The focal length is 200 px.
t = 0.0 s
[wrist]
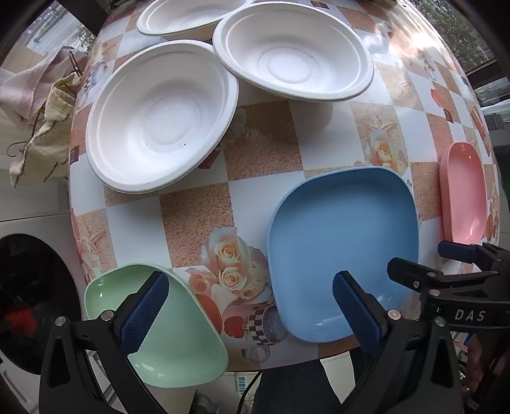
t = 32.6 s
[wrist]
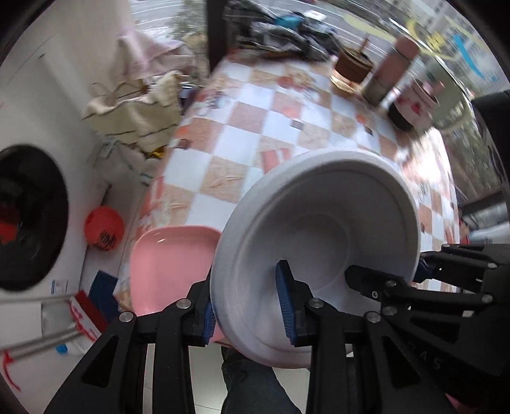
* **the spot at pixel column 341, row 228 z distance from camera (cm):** 13
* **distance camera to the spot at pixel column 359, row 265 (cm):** 13
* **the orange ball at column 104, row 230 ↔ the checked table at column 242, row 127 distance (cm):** 66
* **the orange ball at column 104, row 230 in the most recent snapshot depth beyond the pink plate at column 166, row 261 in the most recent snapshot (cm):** 37
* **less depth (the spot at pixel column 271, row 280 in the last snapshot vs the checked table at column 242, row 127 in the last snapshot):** spot at pixel column 271, row 280 in the last snapshot
